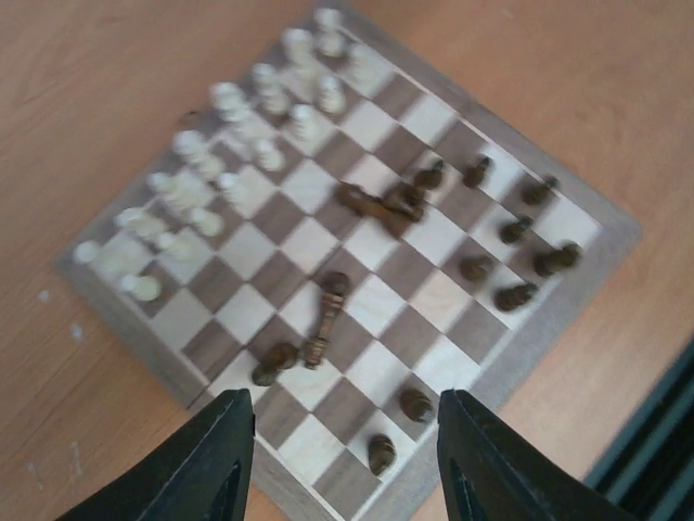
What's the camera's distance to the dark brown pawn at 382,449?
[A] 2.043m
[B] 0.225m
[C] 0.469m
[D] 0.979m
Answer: [B] 0.225m
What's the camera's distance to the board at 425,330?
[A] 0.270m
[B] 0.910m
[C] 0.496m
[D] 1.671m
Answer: [A] 0.270m
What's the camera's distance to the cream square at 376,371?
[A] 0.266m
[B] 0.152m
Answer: [A] 0.266m
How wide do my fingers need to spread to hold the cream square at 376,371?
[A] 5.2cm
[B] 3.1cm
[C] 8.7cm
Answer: [B] 3.1cm
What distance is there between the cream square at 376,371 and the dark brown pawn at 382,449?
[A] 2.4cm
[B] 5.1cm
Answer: [B] 5.1cm
